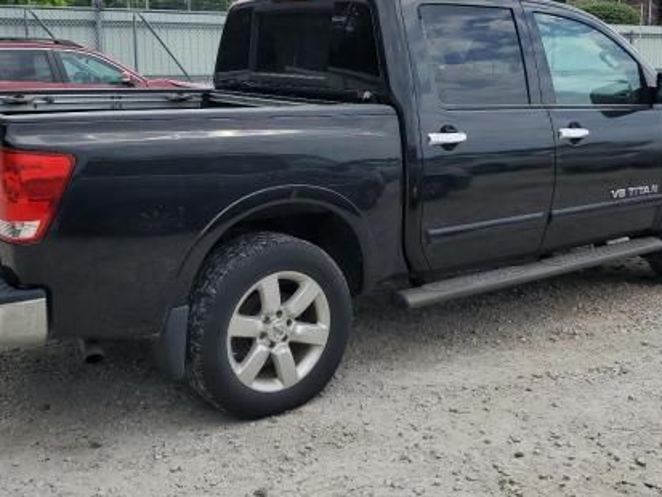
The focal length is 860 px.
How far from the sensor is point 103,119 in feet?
10.5

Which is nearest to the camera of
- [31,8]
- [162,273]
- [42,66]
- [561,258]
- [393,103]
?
[162,273]

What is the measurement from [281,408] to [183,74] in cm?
1350

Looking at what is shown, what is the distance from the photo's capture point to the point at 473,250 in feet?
14.7

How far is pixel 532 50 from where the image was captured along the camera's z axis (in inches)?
186

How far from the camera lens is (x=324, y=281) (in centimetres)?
382

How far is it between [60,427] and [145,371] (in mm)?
682

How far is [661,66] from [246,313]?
2141cm

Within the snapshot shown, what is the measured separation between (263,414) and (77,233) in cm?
119

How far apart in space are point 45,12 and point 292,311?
12341 mm

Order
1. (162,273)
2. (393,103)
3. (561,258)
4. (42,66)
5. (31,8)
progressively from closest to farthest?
(162,273) < (393,103) < (561,258) < (42,66) < (31,8)

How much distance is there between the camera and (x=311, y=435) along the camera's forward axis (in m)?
3.73

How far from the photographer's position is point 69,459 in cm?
352

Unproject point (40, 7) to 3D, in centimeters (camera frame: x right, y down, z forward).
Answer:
(-490, -407, 1425)

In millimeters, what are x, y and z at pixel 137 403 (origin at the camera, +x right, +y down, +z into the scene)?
(-915, 729, 4055)

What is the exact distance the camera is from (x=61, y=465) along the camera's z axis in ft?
11.4

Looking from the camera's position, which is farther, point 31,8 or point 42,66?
point 31,8

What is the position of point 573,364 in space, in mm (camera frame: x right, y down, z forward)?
(1282, 615, 4582)

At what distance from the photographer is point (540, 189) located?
15.3ft

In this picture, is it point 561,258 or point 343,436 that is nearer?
point 343,436

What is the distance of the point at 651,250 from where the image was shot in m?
5.49

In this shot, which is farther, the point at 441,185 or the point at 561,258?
the point at 561,258

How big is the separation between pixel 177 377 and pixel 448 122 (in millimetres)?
1813
